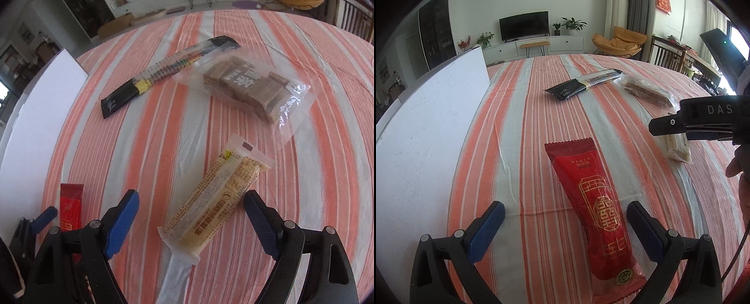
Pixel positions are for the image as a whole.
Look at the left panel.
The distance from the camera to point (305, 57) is 152mm.
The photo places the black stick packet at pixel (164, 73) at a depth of 186mm.
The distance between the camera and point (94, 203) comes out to 149mm.
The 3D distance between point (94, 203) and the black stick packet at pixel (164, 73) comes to 179mm.
